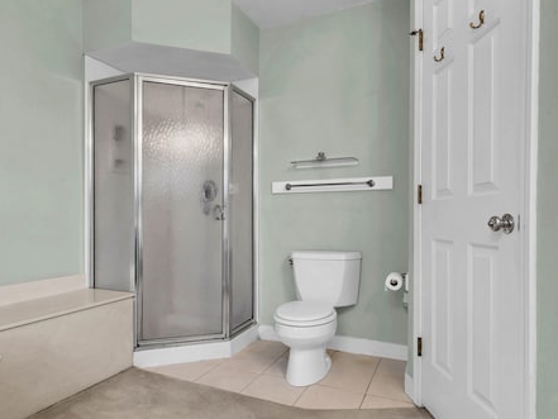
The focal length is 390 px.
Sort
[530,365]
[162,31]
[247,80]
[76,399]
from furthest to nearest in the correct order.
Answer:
[247,80], [162,31], [76,399], [530,365]

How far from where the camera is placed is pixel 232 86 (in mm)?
2793

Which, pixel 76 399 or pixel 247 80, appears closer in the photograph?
pixel 76 399

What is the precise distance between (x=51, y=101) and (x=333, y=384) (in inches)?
95.6

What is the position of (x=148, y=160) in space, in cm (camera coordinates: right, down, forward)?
(-88, -33, 254)

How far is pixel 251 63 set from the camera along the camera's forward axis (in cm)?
290

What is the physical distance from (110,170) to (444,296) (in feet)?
7.09

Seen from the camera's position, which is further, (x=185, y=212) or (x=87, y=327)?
(x=185, y=212)

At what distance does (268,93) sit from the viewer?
3.03m

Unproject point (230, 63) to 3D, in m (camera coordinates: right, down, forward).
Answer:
(-0.35, -1.04, 2.75)

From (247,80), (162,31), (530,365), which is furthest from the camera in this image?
(247,80)

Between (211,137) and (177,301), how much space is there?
1179mm

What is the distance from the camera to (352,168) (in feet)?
9.18

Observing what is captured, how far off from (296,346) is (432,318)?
0.73 meters

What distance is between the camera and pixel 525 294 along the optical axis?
123 centimetres

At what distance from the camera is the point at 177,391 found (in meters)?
2.05

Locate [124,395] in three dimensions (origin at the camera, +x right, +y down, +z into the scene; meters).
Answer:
(-0.83, 1.00, 1.99)

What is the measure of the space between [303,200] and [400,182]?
0.70m

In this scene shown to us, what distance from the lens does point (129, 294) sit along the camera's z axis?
2.40 meters

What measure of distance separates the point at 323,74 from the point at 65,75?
1780 mm

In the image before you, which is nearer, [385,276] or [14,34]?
[14,34]

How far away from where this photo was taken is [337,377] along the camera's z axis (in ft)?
7.58

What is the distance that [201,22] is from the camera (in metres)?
2.50
